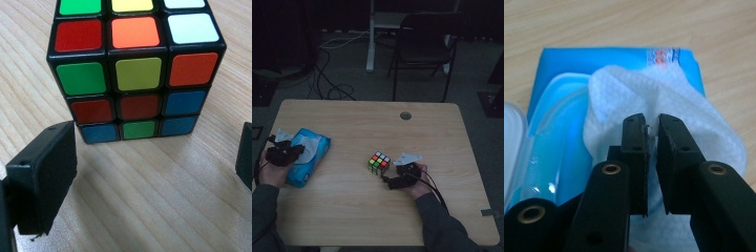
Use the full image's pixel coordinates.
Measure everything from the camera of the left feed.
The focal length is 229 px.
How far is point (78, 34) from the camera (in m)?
0.07
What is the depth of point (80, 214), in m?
0.10
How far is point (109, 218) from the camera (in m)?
0.10
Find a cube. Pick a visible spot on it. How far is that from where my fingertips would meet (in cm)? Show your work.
Where the fingertips would meet: pixel (152, 139), depth ≈ 11.2 cm
Cube: pixel (134, 67), depth ≈ 6.6 cm
Ahead = object depth − fingertip depth = 6.6 − 11.2 = -4.6 cm
Right of the fingertips ≈ -0.9 cm
Down from the fingertips ≈ -2.3 cm
Total distance = √(ahead² + right² + down²) = √((-4.6)² + (-0.9)² + (-2.3)²) = 5.2 cm
